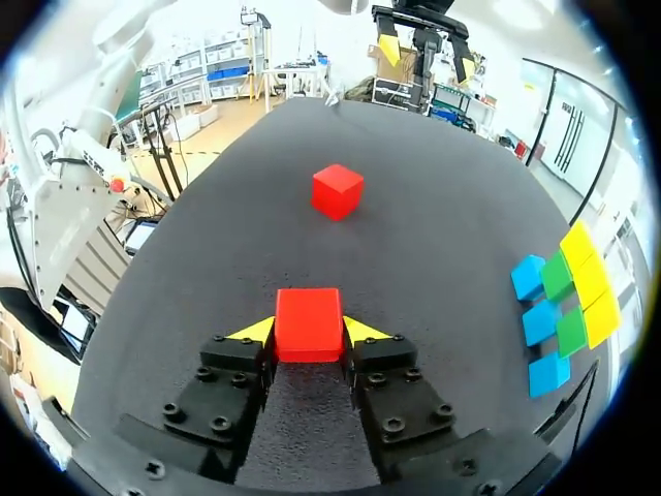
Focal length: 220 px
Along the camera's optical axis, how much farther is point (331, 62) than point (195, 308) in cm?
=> by 258.5 cm
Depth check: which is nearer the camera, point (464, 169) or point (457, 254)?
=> point (457, 254)
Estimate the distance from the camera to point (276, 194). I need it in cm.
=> Roughly 19.1 cm from the viewpoint.
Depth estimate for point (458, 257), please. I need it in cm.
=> I'd say 14.9 cm.
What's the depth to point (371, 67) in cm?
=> Somewhere near 271.4 cm.
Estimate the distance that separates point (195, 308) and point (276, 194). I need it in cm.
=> Straight line: 11.9 cm.
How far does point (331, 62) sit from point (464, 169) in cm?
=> roughly 374.9 cm
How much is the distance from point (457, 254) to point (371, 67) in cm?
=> About 395.5 cm.
